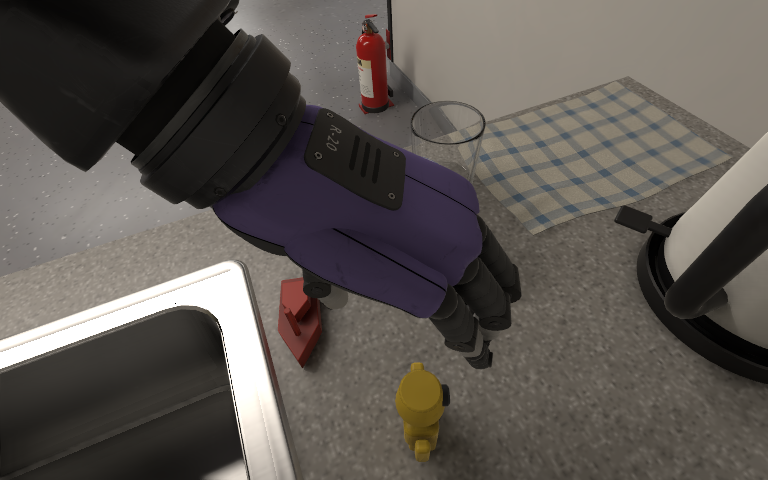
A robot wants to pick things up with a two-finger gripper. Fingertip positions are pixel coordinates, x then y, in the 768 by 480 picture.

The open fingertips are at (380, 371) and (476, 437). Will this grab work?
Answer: Yes

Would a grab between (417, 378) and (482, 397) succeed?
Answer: No

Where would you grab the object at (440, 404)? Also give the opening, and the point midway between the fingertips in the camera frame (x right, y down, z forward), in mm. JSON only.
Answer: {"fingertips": [[383, 398], [455, 436]], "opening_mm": 54, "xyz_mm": [23, 121, 277]}

